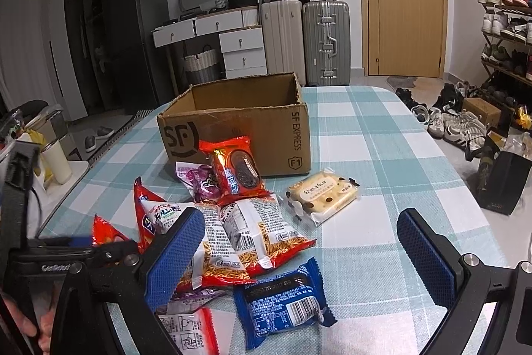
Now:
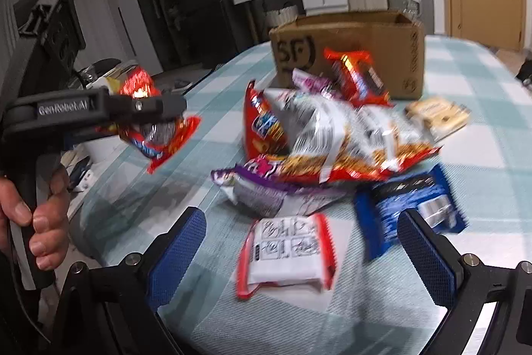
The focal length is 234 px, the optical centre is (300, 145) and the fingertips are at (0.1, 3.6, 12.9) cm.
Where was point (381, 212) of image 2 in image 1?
[252, 312]
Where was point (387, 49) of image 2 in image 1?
[268, 131]
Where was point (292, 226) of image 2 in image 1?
[180, 323]
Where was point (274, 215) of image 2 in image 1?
[164, 314]
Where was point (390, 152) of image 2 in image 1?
[261, 252]
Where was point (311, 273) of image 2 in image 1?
out of view
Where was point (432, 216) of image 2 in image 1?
[299, 315]
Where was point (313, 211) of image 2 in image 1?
[197, 307]
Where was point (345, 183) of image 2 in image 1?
[217, 287]
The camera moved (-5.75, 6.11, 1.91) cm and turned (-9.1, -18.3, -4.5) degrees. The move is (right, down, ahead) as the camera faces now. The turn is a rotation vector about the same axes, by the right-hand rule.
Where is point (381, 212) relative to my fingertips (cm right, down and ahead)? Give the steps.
Same point in image 1: (252, 312)
Lens distortion: too large to triangulate
Depth ≈ 16.3 cm
Right of the camera ≈ 6.1 cm
Down from the camera ≈ 5.1 cm
From the fingertips = (right, down, depth) − fingertips = (6.1, 5.1, 16.3) − (0.1, 3.6, 12.9) = (6.0, 1.5, 3.4) cm
Is that point where the fingertips would close? no
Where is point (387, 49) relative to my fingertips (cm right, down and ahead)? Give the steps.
Same point in image 1: (268, 131)
Lens distortion: too large to triangulate
Depth ≈ 27.7 cm
Right of the camera ≈ 11.5 cm
Down from the camera ≈ -12.8 cm
From the fingertips = (right, down, depth) − fingertips = (11.5, -12.8, 27.7) − (0.1, 3.6, 12.9) = (11.4, -16.4, 14.8) cm
Is that point where the fingertips would close? no
